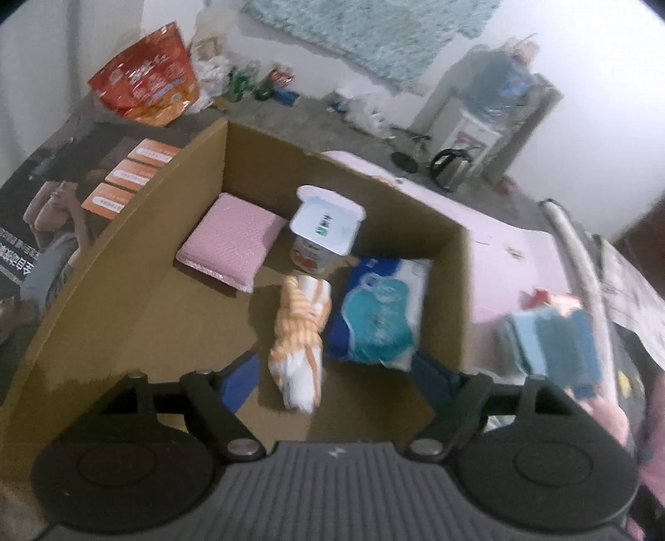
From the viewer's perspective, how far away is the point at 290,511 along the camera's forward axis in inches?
1.69

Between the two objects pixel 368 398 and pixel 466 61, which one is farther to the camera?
pixel 466 61

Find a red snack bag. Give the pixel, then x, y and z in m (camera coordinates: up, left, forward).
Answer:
(146, 90), at (0.733, 0.719, 0.847)

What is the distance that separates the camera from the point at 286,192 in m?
0.336

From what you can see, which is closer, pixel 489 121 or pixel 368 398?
pixel 368 398

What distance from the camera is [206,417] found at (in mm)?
70

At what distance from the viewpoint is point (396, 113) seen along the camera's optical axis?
1.520m

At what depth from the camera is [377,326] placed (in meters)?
0.283

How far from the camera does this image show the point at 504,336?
0.357 meters

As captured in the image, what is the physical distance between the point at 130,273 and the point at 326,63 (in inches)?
61.00

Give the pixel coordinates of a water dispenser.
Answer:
(499, 108)

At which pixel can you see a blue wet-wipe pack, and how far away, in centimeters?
(380, 312), 28.9 centimeters

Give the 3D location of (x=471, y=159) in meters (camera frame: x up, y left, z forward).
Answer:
(0.612, -0.669, 1.353)

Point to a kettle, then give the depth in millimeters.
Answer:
(451,169), 1355 millimeters

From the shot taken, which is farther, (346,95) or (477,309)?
(346,95)

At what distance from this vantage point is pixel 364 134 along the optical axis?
143.9cm

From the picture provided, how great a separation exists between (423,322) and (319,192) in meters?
0.172

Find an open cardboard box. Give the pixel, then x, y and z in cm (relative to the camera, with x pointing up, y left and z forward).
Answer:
[104, 266], at (1.2, 16.3, 17.6)

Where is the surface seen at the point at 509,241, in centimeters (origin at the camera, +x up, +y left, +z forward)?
(8.5, -34.9, 55.5)

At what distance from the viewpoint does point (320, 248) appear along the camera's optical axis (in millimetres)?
312

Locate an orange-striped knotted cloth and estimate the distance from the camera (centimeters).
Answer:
[301,333], 27.0 centimeters

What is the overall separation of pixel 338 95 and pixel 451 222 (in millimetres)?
1436

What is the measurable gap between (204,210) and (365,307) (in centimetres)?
20.6
